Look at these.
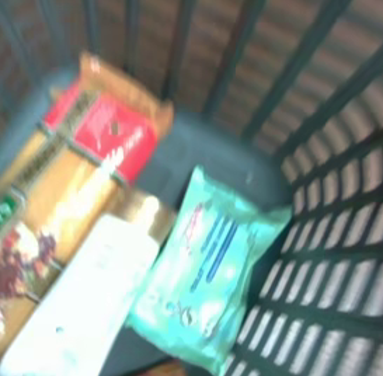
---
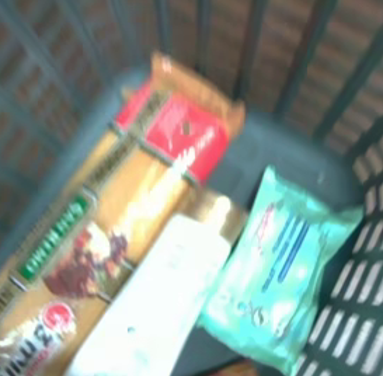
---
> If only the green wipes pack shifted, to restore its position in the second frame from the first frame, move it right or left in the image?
right
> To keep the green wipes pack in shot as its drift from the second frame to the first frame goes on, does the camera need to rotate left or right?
left
